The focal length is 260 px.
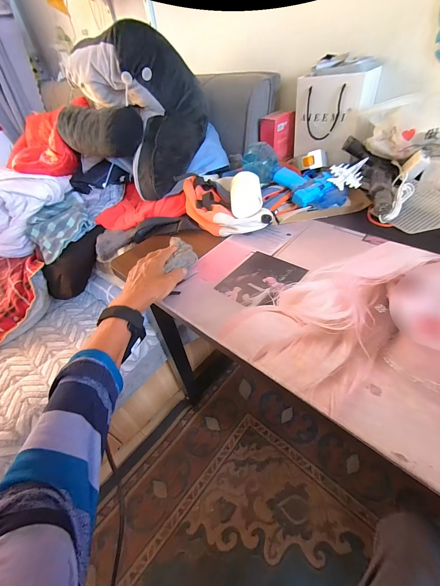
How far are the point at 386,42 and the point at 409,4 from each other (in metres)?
0.066

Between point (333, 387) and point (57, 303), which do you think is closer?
point (333, 387)

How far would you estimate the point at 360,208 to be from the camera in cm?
61.6

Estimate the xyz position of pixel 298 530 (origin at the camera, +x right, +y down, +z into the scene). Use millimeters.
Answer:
(243, 739, 807)

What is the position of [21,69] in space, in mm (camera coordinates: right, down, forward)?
(-1230, -1383, 1606)

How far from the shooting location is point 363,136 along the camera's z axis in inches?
27.16

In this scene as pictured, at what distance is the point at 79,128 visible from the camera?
769 millimetres

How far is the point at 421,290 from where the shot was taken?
425mm

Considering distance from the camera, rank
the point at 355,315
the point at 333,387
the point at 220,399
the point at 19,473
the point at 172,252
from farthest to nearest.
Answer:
the point at 220,399
the point at 172,252
the point at 355,315
the point at 333,387
the point at 19,473

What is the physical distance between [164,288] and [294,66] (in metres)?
0.864

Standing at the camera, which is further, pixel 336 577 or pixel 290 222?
pixel 336 577

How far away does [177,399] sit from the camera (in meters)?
1.121

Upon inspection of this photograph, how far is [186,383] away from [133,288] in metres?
0.643

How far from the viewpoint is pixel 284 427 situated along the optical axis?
1.011 m

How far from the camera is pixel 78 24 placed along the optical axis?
49.53 inches

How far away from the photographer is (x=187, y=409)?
108.2 centimetres

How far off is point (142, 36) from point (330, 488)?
4.590 feet

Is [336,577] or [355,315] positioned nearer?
[355,315]

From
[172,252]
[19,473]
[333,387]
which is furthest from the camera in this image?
[172,252]

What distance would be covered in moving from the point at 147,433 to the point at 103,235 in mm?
817

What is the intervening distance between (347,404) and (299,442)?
2.645 feet

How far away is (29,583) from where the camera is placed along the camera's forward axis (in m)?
0.170

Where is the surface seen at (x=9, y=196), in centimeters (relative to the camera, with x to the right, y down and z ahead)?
(-63.4, -29.3, 78.4)
